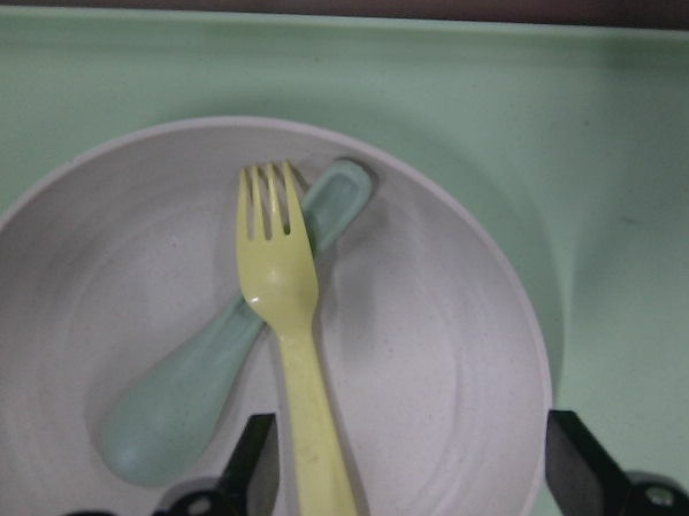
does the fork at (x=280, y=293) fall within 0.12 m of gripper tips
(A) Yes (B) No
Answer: A
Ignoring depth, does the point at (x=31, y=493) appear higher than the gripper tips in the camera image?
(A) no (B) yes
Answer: A
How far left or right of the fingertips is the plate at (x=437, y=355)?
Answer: 1.2 cm to the right.
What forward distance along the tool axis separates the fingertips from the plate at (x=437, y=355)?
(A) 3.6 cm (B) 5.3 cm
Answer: A
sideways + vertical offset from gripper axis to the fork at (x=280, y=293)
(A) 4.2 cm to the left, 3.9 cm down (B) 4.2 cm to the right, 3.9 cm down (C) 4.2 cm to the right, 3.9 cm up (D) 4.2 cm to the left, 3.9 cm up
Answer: D
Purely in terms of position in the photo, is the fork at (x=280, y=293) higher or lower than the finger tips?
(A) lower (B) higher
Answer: B
